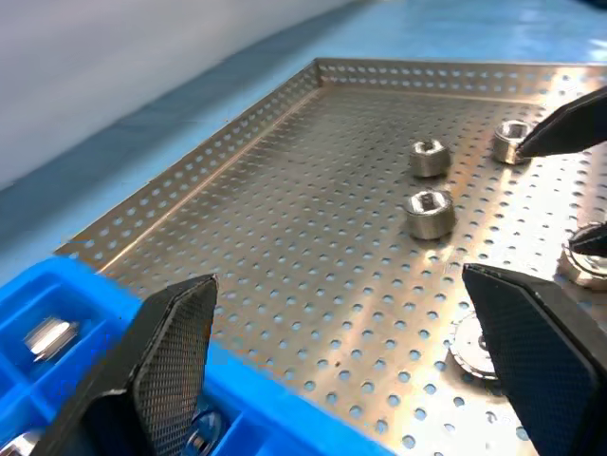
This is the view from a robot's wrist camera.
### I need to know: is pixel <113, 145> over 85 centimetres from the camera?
No

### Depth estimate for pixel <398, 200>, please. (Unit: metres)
~0.304 metres

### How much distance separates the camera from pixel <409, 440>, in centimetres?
~18.0 centimetres

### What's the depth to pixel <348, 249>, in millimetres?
~279 millimetres

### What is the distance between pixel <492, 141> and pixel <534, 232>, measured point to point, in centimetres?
~11.9 centimetres

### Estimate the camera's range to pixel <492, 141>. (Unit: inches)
~13.4 inches

